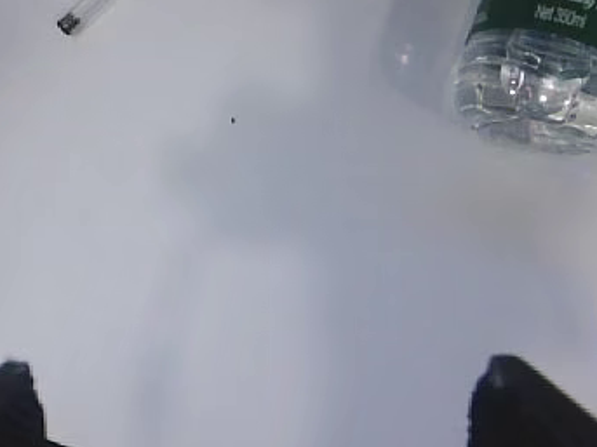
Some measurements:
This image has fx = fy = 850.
how much further forward from the jaw tips to the bottle
Give it in inches. About 7.6in.
Could you tell me how far to the left or right the bottle is from the fingers, in inches? Right 4.3in.
Tell me whether the bottle is above or below the gripper axis in the wrist view, and how far. Give it in inches. Up 0.3in.
